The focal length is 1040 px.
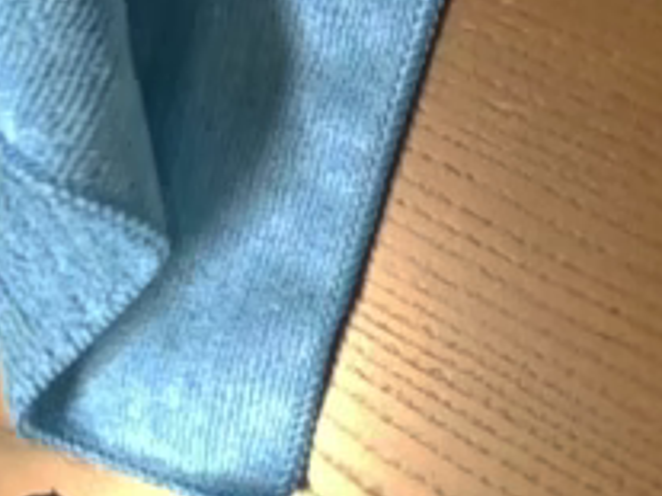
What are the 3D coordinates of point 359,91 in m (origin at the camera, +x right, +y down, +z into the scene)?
(0.006, -0.032, 0.209)

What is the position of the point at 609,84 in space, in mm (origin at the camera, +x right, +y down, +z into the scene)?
(54, -31, 195)

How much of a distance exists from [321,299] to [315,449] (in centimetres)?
3.5

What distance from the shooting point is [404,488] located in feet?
0.745

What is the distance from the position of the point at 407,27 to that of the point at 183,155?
0.057m

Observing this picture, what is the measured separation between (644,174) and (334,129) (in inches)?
2.47

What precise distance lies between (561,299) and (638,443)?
33 millimetres

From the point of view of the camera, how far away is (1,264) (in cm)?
23.3

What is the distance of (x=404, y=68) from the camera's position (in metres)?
0.205

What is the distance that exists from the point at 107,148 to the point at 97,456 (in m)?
0.086

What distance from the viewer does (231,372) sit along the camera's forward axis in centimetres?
23.1

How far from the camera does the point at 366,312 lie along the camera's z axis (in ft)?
0.729

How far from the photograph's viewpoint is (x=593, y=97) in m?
0.196

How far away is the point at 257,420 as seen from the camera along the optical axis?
23.3 cm

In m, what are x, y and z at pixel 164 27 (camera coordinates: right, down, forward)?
(-0.035, -0.047, 0.221)

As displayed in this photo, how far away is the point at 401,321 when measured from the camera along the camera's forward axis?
0.220 m

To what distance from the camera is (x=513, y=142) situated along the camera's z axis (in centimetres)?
20.3

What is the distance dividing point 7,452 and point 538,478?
0.130 meters
